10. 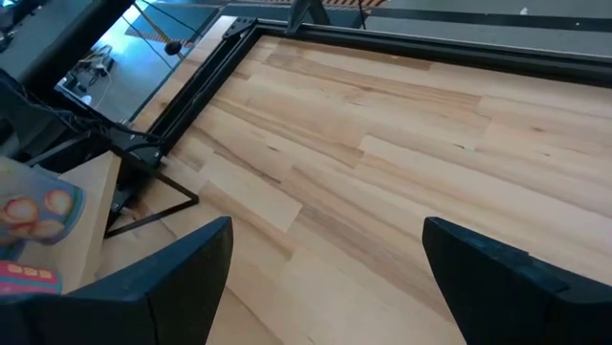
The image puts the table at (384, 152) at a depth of 37.7 cm.
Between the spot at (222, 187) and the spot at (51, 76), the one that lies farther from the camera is the spot at (51, 76).
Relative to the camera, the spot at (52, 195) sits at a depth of 30.5 cm.
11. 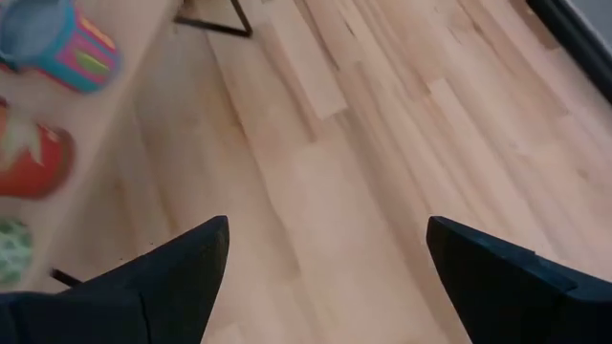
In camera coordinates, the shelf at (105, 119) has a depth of 26.9 cm.
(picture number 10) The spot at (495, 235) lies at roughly 28.5 cm from the camera.
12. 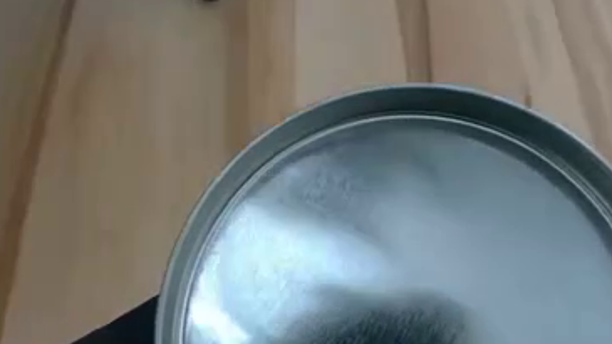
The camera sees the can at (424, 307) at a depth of 7.1 cm.
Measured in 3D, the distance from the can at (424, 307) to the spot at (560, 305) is 1.8 cm.
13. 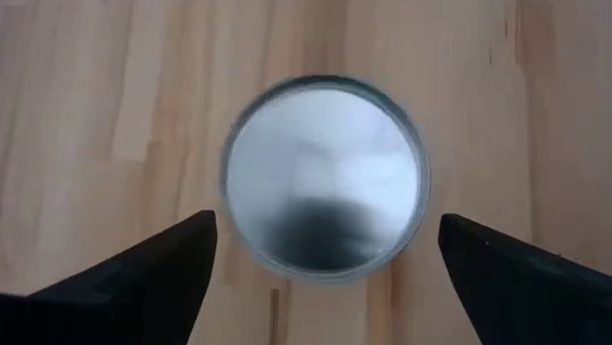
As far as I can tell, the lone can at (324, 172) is 11.8 cm from the camera.
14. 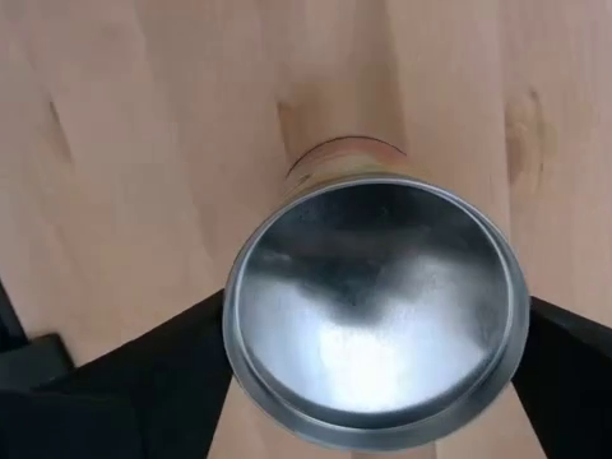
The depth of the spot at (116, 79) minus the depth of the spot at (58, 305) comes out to -3.0 cm.
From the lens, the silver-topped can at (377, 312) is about 8.2 cm away.
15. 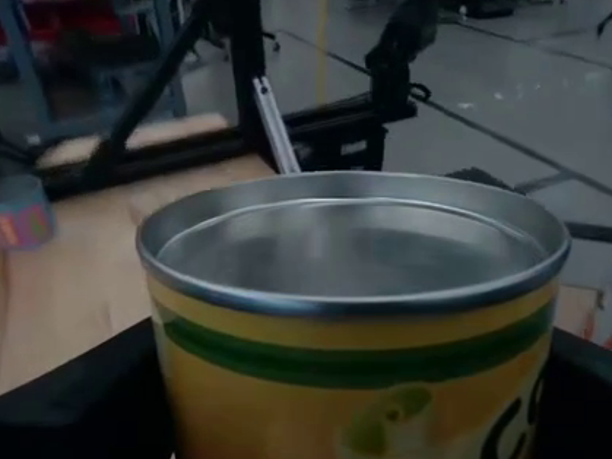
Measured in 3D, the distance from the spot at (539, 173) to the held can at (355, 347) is 260.5 cm.
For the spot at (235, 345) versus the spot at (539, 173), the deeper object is the spot at (539, 173).
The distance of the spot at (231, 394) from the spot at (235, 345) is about 0.8 cm.
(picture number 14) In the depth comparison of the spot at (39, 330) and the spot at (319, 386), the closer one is the spot at (319, 386).
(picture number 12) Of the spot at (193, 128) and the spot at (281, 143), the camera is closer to the spot at (281, 143).
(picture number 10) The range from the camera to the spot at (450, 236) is 9.1 cm.
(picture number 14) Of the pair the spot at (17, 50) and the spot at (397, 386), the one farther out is the spot at (17, 50).
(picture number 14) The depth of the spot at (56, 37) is 16.1 cm.
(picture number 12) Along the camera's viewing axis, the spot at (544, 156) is 7.6 cm out.
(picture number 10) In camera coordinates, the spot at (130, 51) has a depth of 323.9 cm.
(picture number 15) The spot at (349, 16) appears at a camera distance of 496.7 cm.
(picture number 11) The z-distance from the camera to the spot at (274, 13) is 44.1 cm.
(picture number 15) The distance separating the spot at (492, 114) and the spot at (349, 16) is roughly 256.6 cm.
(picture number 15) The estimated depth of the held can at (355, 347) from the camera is 5.9 cm.
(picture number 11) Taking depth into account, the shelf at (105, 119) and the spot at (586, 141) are 48.6 cm apart.
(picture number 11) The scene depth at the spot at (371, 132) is 37.7 cm.
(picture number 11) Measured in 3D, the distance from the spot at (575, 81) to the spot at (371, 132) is 23.6 cm.
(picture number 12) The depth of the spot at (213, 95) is 21.5 cm.
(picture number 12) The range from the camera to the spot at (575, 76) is 21.4 cm.
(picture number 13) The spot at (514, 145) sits 21.3 cm from the camera.
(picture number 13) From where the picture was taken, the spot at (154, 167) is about 21.7 cm away.
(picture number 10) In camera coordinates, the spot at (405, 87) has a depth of 41.0 cm.
